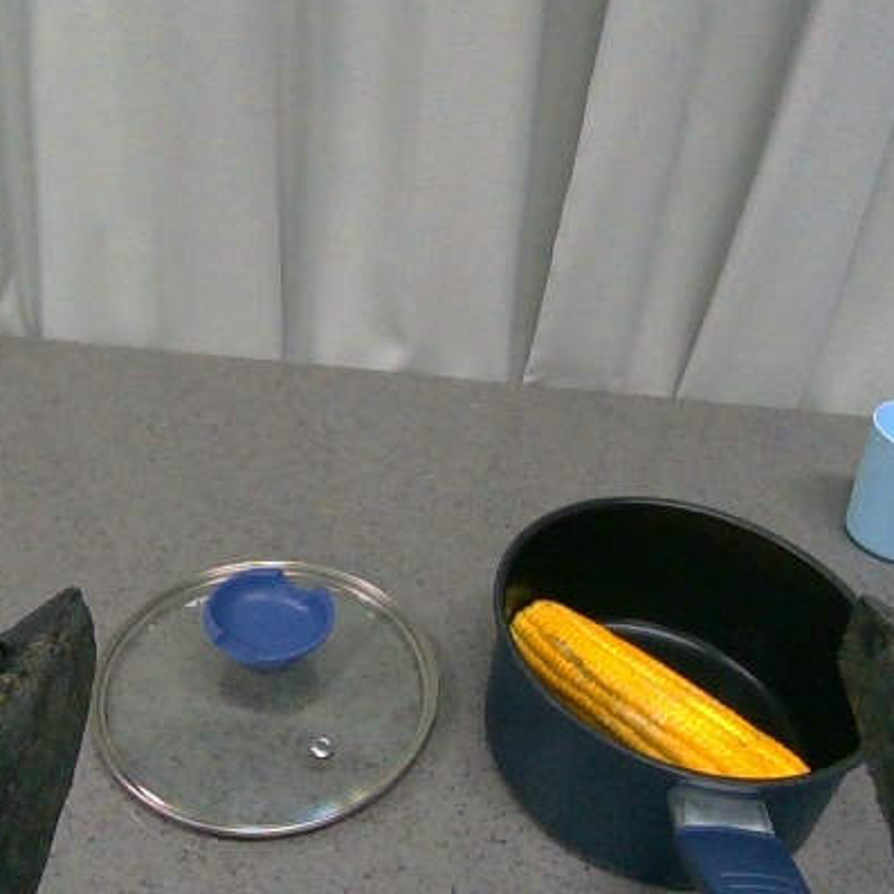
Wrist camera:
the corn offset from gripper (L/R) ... right 88 mm
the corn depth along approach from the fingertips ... 195 mm
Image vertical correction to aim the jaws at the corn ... down
